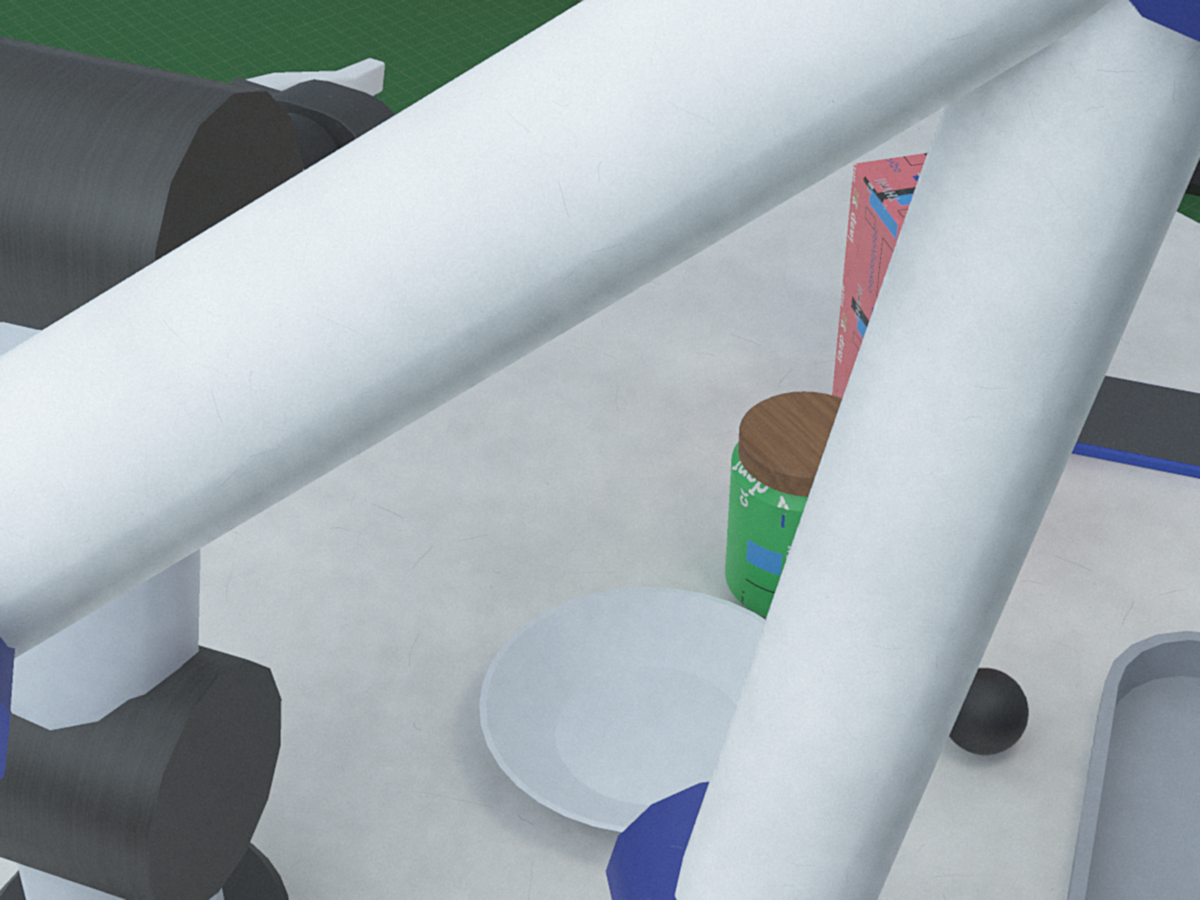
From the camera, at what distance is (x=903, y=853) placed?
0.911m

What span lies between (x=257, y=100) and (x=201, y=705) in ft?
0.696

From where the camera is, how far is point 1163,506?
1.098 metres

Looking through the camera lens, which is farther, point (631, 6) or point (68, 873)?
point (68, 873)

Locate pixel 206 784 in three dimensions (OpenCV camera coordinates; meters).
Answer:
(-0.141, 0.120, 0.745)

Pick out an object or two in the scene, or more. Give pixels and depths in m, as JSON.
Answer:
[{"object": "ball", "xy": [991, 714], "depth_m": 0.932}]

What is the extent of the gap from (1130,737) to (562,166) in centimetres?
63.0

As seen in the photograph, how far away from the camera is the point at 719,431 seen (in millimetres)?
1147

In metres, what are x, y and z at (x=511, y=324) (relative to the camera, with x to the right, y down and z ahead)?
(-0.018, -0.026, 0.432)

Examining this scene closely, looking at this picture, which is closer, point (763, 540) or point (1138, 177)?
point (1138, 177)

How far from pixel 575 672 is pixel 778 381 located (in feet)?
0.880

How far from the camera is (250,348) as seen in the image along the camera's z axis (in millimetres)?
424

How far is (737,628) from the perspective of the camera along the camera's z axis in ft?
3.265

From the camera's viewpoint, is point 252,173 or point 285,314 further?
point 252,173

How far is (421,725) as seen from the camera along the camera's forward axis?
970 millimetres

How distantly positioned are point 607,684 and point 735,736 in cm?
40.3

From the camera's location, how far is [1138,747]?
3.142 ft

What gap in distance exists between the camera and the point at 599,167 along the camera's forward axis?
41.7 centimetres
